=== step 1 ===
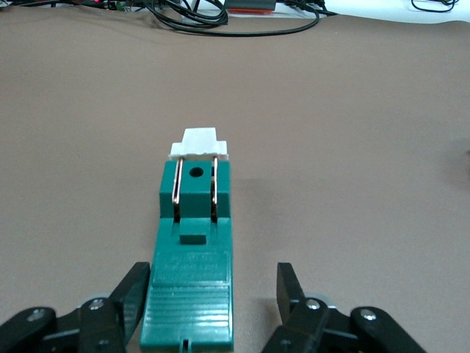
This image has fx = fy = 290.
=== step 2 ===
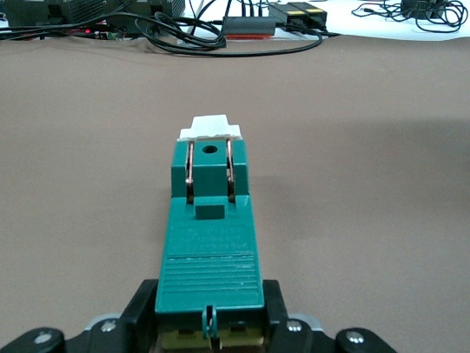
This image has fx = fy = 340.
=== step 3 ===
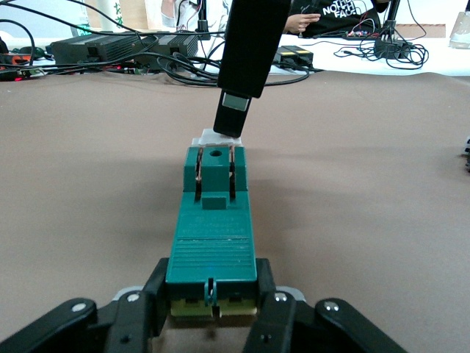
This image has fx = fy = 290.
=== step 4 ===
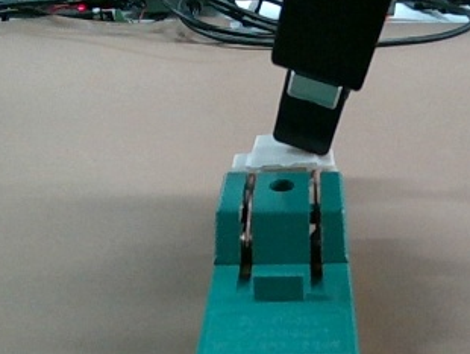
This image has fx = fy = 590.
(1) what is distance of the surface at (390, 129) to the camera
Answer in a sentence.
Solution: The distance from the camera to the surface at (390, 129) is 35.3 centimetres.
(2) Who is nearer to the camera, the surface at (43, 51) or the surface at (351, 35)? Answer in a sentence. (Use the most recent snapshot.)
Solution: Of the surface at (351, 35) and the surface at (43, 51), the one nearer the lens is the surface at (351, 35).
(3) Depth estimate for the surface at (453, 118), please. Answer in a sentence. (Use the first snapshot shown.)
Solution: The estimated depth of the surface at (453, 118) from the camera is 30.3 centimetres.
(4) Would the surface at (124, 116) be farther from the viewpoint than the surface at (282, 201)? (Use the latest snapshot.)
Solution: Yes.
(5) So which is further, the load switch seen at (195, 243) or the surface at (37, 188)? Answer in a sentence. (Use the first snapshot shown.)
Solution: Between the load switch seen at (195, 243) and the surface at (37, 188), the more distant from the lens is the surface at (37, 188).
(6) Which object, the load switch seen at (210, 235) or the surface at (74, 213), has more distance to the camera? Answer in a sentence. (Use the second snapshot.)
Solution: From the camera's viewpoint, the farther of the load switch seen at (210, 235) and the surface at (74, 213) is the surface at (74, 213).
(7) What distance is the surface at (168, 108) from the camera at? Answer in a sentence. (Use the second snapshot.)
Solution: The z-distance from the camera to the surface at (168, 108) is 35.2 centimetres.
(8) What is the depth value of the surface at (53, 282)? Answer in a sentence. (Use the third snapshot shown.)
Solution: Judging by eye, the surface at (53, 282) is 16.6 centimetres from the camera.
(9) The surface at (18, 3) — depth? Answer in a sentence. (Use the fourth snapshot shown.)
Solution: Relative to the camera, the surface at (18, 3) sits at a depth of 64.1 centimetres.
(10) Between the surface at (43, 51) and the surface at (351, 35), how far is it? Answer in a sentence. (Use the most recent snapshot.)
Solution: From the surface at (351, 35) to the surface at (43, 51) it is 41.7 centimetres.
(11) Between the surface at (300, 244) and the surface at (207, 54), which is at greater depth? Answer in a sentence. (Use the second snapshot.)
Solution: For the surface at (300, 244) versus the surface at (207, 54), the deeper object is the surface at (207, 54).
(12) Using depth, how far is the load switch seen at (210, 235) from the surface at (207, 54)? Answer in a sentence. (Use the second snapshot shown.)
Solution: The surface at (207, 54) lies at a distance from the load switch seen at (210, 235) of about 39.3 centimetres.
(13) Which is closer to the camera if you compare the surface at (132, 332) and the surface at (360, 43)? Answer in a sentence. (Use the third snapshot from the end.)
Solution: When the surface at (132, 332) and the surface at (360, 43) are compared by distance to the camera, the closer is the surface at (132, 332).
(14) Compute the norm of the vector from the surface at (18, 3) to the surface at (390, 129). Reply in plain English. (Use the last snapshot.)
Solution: Straight-line distance, the surface at (18, 3) to the surface at (390, 129): 44.3 centimetres.
